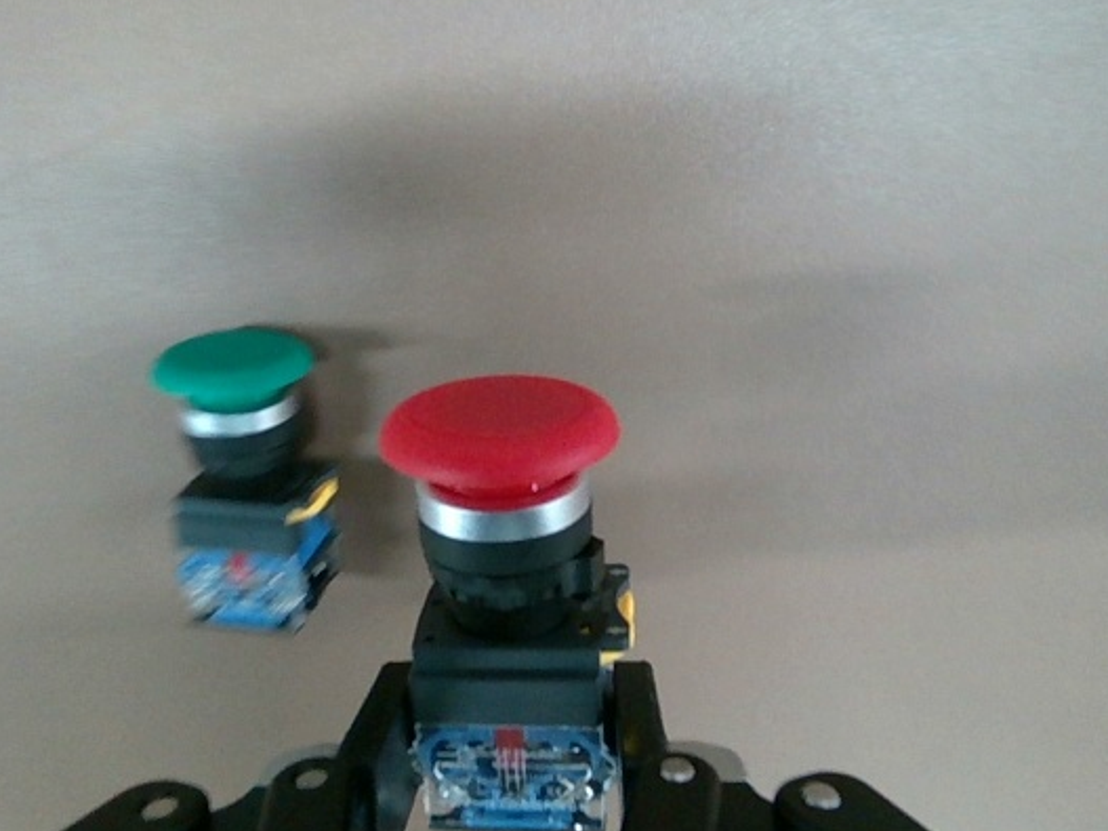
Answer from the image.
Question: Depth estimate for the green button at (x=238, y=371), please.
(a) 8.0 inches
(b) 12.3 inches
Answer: a

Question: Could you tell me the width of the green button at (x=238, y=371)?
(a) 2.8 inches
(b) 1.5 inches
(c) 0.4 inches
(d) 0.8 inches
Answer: b

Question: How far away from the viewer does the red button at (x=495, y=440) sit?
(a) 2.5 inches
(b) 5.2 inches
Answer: b

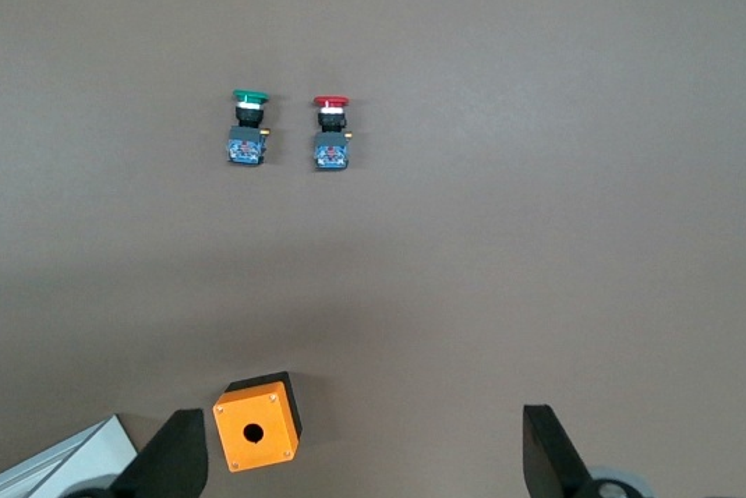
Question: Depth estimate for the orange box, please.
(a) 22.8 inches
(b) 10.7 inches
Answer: a

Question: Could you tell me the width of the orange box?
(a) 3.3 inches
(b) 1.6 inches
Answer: a

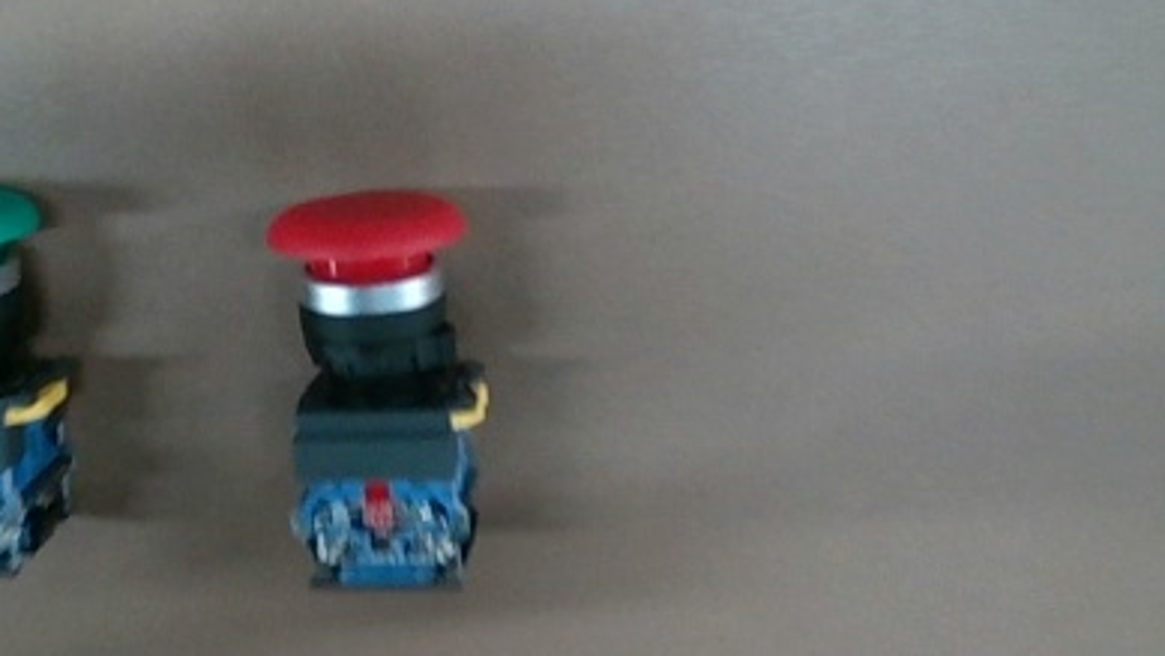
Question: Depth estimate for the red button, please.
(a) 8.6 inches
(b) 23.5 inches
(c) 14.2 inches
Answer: a

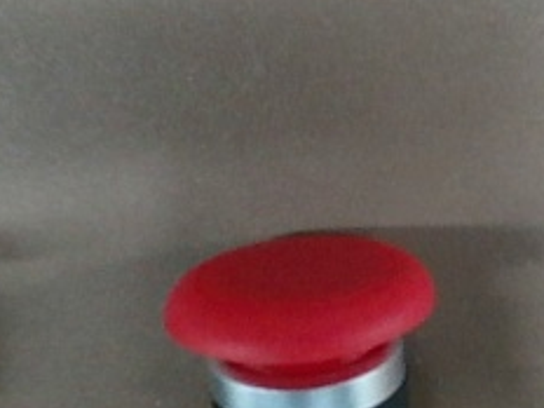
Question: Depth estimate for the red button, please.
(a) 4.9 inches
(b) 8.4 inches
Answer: a

